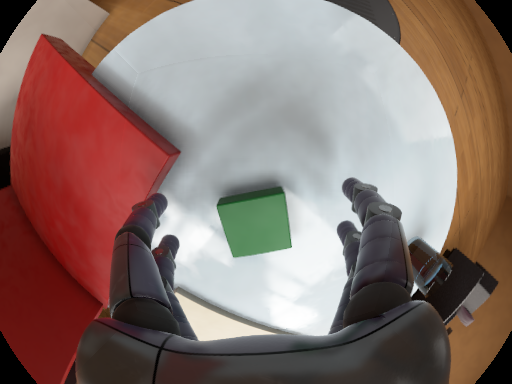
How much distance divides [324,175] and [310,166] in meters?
0.020

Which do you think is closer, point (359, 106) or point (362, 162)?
point (359, 106)

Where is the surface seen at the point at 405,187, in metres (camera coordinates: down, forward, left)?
(-0.007, 0.194, -0.222)

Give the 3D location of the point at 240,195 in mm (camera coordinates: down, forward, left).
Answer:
(4, 184, 16)

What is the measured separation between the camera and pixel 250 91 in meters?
0.155

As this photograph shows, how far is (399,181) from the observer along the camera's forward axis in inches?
7.50

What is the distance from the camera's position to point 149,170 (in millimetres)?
148

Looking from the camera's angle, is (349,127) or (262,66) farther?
(349,127)

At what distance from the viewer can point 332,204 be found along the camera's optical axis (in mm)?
198

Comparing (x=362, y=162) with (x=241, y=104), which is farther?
(x=362, y=162)

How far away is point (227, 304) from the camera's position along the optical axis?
258 millimetres

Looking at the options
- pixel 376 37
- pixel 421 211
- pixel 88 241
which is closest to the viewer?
pixel 376 37

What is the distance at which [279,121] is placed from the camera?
16.6 cm

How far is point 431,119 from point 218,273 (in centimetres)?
40.8

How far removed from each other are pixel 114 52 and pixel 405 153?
1.367 feet

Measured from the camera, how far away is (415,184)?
19.3 cm

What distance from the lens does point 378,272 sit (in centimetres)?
4.1

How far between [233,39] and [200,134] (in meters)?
0.111

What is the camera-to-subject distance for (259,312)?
268 millimetres

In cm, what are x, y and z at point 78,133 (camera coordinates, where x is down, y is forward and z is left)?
(-7.2, 12.7, 21.9)

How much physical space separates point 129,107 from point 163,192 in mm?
113

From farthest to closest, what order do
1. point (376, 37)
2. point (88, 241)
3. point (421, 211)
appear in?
point (421, 211) > point (88, 241) > point (376, 37)

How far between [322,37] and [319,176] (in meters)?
0.165
